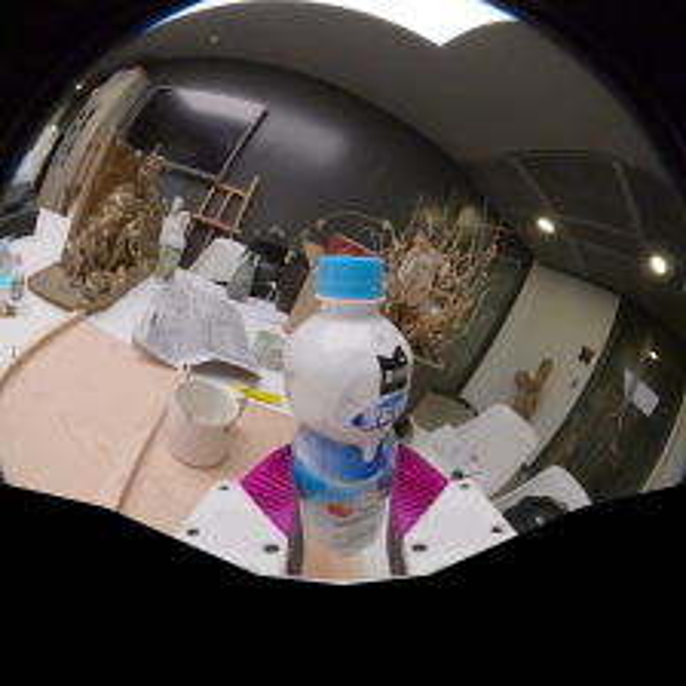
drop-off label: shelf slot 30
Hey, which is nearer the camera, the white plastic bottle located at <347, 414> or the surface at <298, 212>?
the white plastic bottle located at <347, 414>
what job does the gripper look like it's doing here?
gripping a drink bottle
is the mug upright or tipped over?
The mug is standing upright.
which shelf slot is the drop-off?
slot 30
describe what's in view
A fisheye view of a cluttered room with a gripper around a white and blue bottle, a mug on a wooden board, papers, a sculpture, a dry plant, white chairs and a wall-mounted screen.
